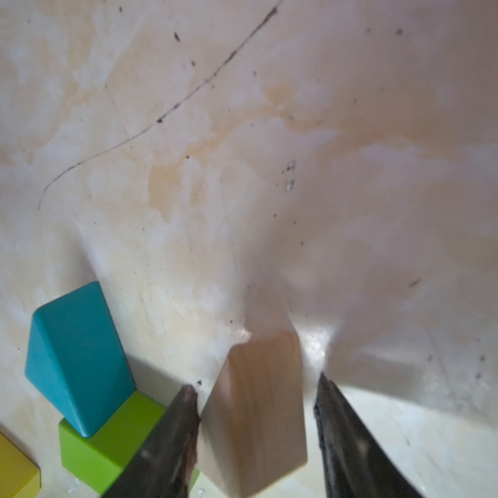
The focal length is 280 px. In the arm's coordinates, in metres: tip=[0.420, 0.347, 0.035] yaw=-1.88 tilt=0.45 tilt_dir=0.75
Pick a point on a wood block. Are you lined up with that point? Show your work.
Wood block: at (251, 441)
Where the gripper would land: (258, 398)
Error right in the picture: about 0.003 m
Error up in the picture: about -0.002 m
Picture right, in the arm's axes = (cos(yaw), sin(yaw)) = (cos(-1.88), sin(-1.88)) = (-0.304, -0.953)
Picture up, in the arm's axes = (-sin(yaw), cos(yaw)) = (0.953, -0.304)
Move = error right * picture right + error up * picture up = 0.003 * (-0.304, -0.953) + (-0.002) * (0.953, -0.304) = (-0.003, -0.002) m
Target = tip + move = (0.420, 0.347) + (-0.003, -0.002) = (0.417, 0.345) m
Length of the move = sqrt((-0.003)^2 + (-0.002)^2) = 0.004 m
Lined up (within 0.02 m)? 0.004 < 0.02, so yes
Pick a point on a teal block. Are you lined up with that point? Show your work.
Teal block: at (76, 365)
Where the gripper would land: (258, 398)
Error right in the picture: about -0.085 m
Error up in the picture: about -0.008 m (measured in the arm's xy plane; from this camera angle, the point appears above the landing spot)
Picture right, in the arm's axes = (cos(yaw), sin(yaw)) = (cos(-1.88), sin(-1.88)) = (-0.304, -0.953)
Picture up, in the arm's axes = (-sin(yaw), cos(yaw)) = (0.953, -0.304)
Move = error right * picture right + error up * picture up = -0.085 * (-0.304, -0.953) + (-0.008) * (0.953, -0.304) = (0.018, 0.083) m
Target = tip + move = (0.420, 0.347) + (0.018, 0.083) = (0.438, 0.430) m
Length of the move = sqrt(0.018^2 + 0.083^2) = 0.085 m
Lined up (within 0.02 m)? 0.085 >= 0.02, so no
